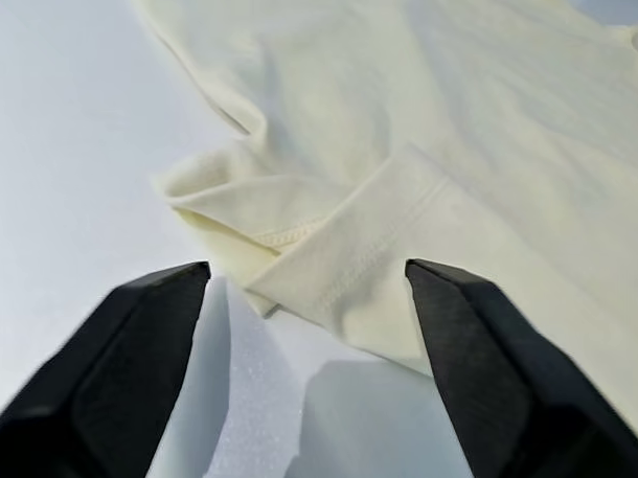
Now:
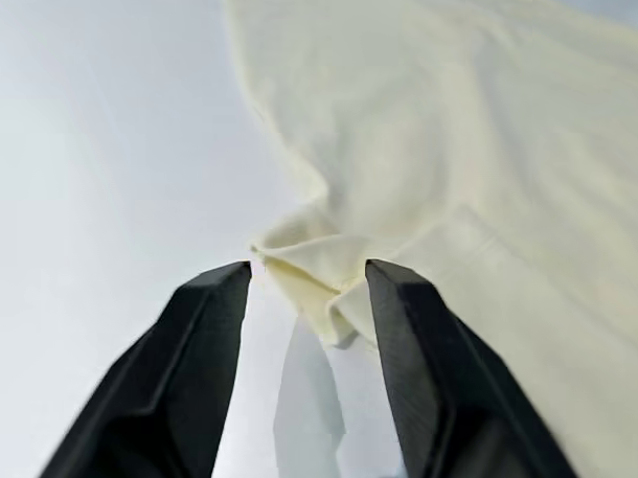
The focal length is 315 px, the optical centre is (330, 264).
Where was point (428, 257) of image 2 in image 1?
[250, 300]
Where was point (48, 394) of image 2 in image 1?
out of view
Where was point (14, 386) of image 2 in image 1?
out of view
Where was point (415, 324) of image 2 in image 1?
on the gripper
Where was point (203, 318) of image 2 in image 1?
on the gripper
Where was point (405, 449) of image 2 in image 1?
on the gripper
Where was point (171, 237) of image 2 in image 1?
out of view
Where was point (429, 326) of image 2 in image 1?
on the gripper
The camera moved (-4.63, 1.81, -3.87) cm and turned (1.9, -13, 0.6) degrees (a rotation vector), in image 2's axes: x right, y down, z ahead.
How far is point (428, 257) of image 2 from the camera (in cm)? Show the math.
In image 1: (250, 300)
Lens distortion: small
Without the rotation = (250, 300) rotated by (-1.9, 13, -0.6) degrees = (323, 310)
Disparity in x = 323 - 428 = -105 px
Pixels from centre = 323 - 330 = -7 px
Depth = (focal length · move right - pixels from centre · move ahead) / disparity = (315 · (-4.63) - (-7) · (-3.87)) / (-105) = (-1458.45 - 27.09) / (-105) = -1485.54 / (-105) = 14.1 cm
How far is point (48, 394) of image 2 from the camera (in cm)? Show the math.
In image 1: out of view, so can't triangulate
Depth ≈ 12.0 cm
